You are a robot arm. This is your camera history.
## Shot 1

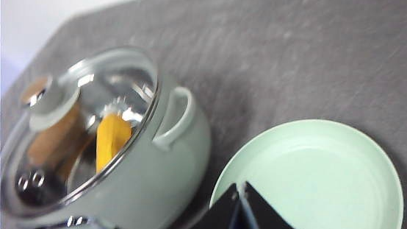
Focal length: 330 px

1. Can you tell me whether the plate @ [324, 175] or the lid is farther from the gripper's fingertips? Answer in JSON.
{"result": "lid"}
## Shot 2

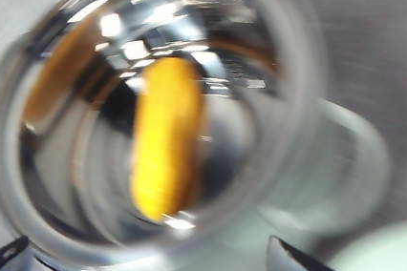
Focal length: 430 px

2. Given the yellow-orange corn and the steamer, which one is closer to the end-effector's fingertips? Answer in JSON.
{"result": "yellow-orange corn"}
